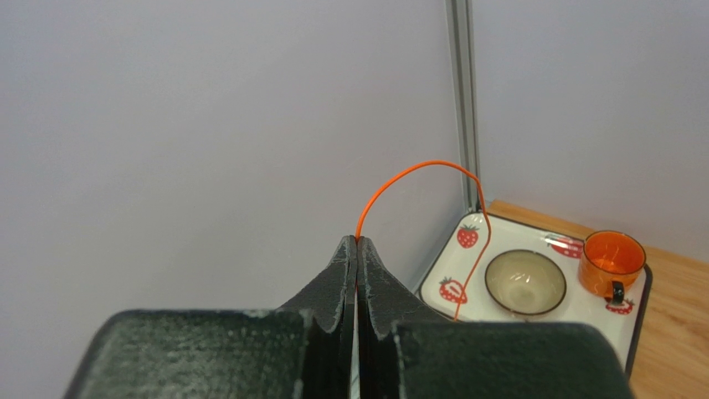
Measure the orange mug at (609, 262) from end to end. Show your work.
Physical span ≈ 11.5 cm
Edge pixels: (596, 295), (623, 233)
Span in the image = sqrt((623 - 596)^2 + (295 - 233)^2) = 68 px
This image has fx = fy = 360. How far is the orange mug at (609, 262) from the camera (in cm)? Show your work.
Depth = focal length * physical span / span in the image = 360 * 11.5 / 68 = 60.9 cm
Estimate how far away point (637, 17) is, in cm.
46.0
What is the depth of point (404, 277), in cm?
74.8
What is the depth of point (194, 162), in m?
0.335
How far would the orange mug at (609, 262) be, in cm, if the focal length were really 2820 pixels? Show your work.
Depth = focal length * physical span / span in the image = 2820 * 11.5 / 68 = 476.9 cm
